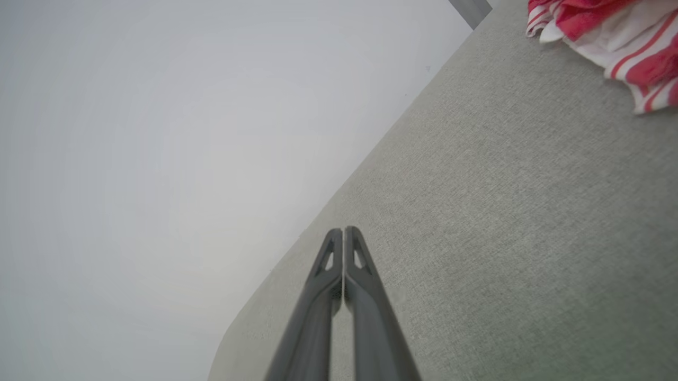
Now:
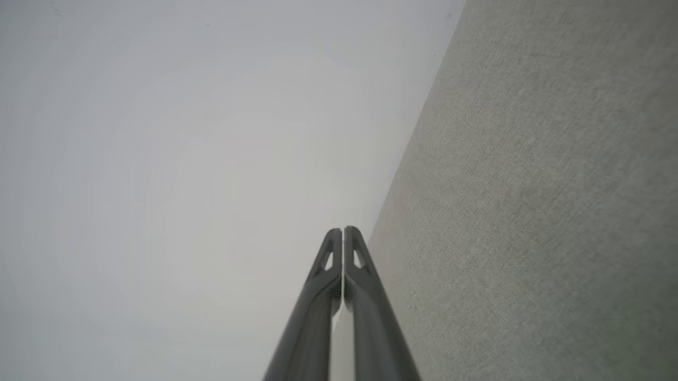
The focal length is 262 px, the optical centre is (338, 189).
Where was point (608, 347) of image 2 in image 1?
[478, 362]
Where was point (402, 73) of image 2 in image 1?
[374, 99]
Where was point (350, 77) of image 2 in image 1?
[328, 83]
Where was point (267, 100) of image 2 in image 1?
[240, 72]
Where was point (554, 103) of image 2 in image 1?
[488, 168]
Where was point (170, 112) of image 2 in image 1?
[127, 43]
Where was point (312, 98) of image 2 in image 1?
[285, 88]
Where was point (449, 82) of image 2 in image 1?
[413, 123]
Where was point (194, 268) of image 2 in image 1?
[93, 219]
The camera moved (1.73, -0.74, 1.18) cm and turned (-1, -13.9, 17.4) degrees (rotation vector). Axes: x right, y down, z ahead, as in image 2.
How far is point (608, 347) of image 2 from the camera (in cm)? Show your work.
Same point in image 1: (478, 362)
Lens distortion: too large to triangulate
Estimated depth ≈ 11.1 cm
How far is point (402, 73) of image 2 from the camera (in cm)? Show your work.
Same point in image 1: (374, 99)
Lens distortion: small
With the camera's turn undone = (374, 99) rotated by (1, 13.9, -17.4) degrees = (410, 72)
Disparity in x = 410 − 402 = 8 px, too small to triangulate
Estimated depth ≈ 53.1 cm
